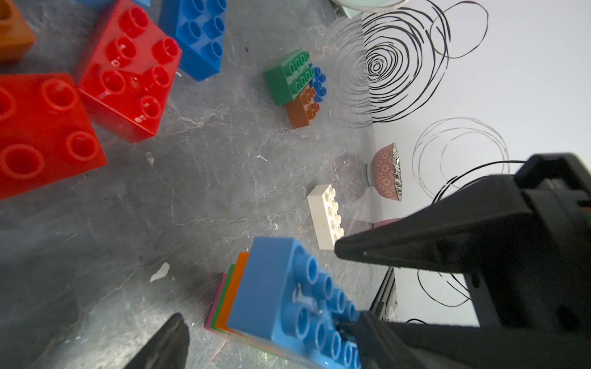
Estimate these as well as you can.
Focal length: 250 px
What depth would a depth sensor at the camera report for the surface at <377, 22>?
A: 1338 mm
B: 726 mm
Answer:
B
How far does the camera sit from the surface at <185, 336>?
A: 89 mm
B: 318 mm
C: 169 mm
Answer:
A
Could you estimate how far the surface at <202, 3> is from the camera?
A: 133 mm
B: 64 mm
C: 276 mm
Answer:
A
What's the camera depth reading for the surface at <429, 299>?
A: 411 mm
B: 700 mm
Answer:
B
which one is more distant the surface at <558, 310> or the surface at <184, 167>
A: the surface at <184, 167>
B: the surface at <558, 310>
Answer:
A
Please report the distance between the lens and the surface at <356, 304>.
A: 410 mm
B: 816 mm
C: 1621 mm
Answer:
A
